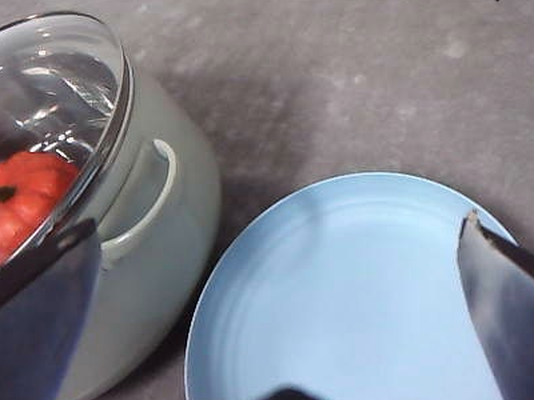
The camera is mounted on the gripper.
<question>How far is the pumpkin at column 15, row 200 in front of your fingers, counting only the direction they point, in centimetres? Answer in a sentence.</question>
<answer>Measured along the approach axis, the fingertips are short of the pumpkin at column 15, row 200 by 21.6cm.</answer>
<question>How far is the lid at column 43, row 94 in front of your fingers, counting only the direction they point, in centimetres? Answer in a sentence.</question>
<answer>Measured along the approach axis, the fingertips are short of the lid at column 43, row 94 by 32.0cm.</answer>
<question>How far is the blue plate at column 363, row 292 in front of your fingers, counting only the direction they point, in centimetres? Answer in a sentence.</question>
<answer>Measured along the approach axis, the fingertips are short of the blue plate at column 363, row 292 by 18.1cm.</answer>
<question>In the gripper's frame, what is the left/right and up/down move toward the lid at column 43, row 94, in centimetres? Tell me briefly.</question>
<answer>You'd move 18.0cm left and 7.7cm down.</answer>
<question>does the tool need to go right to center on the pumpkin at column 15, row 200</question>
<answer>no</answer>
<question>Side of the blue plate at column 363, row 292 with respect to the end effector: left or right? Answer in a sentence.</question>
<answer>To line up with the blue plate at column 363, row 292, the gripper must shift right.</answer>
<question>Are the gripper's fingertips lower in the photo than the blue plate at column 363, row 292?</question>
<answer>No.</answer>
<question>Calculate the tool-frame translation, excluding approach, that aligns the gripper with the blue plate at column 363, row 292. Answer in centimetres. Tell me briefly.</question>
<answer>You'd move 5.0cm right and 15.5cm down.</answer>
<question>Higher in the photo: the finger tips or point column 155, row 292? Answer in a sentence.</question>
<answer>The finger tips are higher in the photo.</answer>
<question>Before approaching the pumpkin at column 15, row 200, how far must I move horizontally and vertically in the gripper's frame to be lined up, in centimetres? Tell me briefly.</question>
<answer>It's 16.3cm left and 11.1cm down.</answer>
